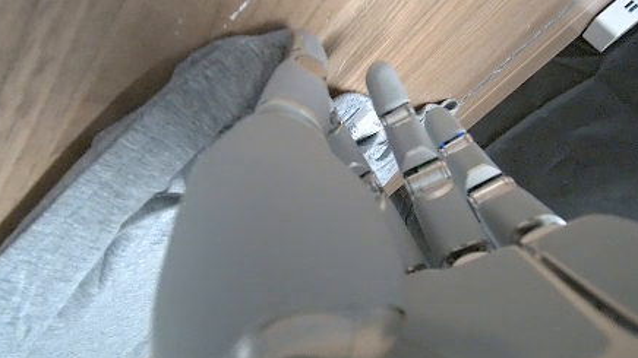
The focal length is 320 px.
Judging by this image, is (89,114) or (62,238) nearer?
(89,114)

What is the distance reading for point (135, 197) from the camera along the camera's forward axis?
138 millimetres

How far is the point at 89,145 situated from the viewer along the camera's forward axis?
12.4 centimetres

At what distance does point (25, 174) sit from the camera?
117mm

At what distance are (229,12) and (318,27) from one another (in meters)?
0.048

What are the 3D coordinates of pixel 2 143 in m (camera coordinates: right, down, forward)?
(-0.101, -0.010, 0.103)

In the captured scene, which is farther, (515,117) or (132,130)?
(515,117)

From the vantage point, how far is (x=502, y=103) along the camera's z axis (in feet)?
2.207

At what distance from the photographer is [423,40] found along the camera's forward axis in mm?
234

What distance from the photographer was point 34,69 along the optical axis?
3.66 inches

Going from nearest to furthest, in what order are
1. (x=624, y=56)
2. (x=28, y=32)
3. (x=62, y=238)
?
(x=28, y=32), (x=62, y=238), (x=624, y=56)

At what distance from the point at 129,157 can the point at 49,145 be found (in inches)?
0.97

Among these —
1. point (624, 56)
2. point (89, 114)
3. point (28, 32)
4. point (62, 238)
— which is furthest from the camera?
point (624, 56)

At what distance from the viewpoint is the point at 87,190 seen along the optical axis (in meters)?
0.127

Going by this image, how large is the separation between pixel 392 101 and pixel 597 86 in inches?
26.70

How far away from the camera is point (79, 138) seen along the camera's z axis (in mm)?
119

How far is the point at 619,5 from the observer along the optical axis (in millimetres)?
543

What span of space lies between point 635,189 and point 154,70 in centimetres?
76.4

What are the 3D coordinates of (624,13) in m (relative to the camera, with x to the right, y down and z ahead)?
(0.494, -0.245, 0.543)

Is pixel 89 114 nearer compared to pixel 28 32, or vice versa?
pixel 28 32

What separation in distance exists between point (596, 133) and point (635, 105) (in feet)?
0.220

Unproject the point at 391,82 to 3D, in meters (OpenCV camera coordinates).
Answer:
(0.032, -0.039, 0.146)

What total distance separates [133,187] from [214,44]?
0.064 m
